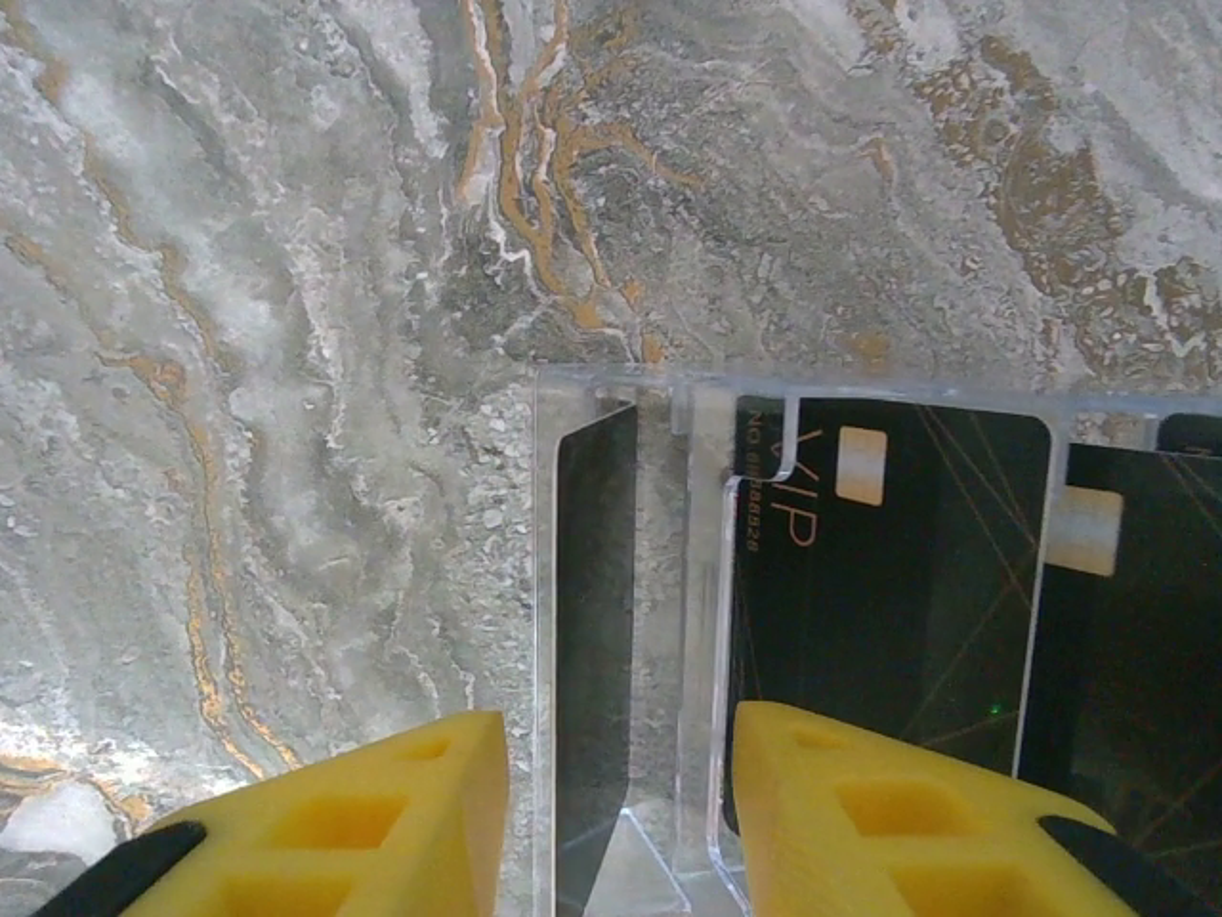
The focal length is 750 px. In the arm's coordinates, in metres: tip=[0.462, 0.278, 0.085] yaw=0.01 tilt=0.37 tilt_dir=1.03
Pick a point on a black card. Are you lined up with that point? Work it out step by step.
Black card: at (884, 562)
Spot straight below the gripper: (557, 592)
Offset right in the image ~ 0.041 m
Offset up in the image ~ 0.018 m
Image right, in the arm's axes = (cos(yaw), sin(yaw)) = (cos(0.01), sin(0.01)) = (1.000, 0.010)
Image up, in the arm's axes = (-sin(yaw), cos(yaw)) = (-0.010, 1.000)
Move = offset right * image right + offset up * image up = 0.041 * (1.000, 0.010) + 0.018 * (-0.010, 1.000) = (0.041, 0.018) m
Target = tip + move = (0.462, 0.278) + (0.041, 0.018) = (0.503, 0.296) m
Length of the move = sqrt(0.041**2 + 0.018**2) = 0.045 m
Lined up (within 0.02 m)? 0.045 >= 0.02, so no
